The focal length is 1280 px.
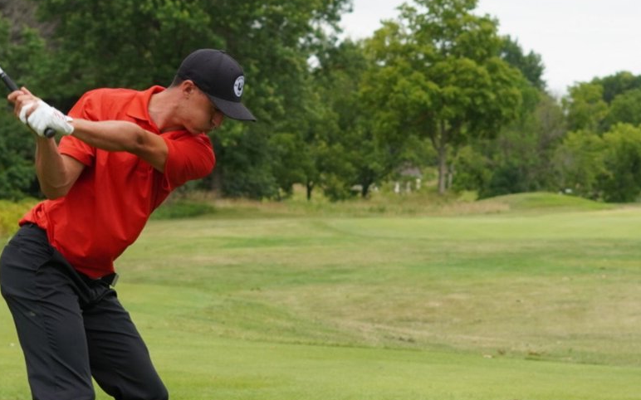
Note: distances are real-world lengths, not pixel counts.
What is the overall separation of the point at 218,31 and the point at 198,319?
1376 inches

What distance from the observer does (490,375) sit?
14.7 m

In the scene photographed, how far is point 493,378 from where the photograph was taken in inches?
564

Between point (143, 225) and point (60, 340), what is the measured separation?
66 centimetres

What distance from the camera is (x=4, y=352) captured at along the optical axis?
1521 cm

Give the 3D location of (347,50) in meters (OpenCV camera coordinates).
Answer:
(1.54, -8.48, 72.31)

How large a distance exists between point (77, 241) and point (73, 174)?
0.37m

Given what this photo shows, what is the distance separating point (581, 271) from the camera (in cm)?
3175

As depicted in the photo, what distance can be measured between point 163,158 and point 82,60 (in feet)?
167

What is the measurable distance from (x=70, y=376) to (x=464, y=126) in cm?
6508

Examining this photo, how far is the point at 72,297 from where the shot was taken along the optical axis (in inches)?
230

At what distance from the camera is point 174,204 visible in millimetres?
53820

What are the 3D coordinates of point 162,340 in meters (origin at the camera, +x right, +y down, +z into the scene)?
(-2.11, 1.88, 17.15)

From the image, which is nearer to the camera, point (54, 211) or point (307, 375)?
point (54, 211)

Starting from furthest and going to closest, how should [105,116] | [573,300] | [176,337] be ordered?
1. [573,300]
2. [176,337]
3. [105,116]

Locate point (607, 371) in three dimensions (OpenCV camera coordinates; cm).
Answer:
(367, 219, 1614)

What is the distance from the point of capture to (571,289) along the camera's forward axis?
1135 inches

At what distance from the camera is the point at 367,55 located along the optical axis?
76.6m

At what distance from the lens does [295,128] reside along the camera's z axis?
7513cm

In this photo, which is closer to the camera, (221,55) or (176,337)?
(221,55)

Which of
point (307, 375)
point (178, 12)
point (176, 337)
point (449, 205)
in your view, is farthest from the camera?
point (449, 205)

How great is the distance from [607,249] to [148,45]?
26.3 m
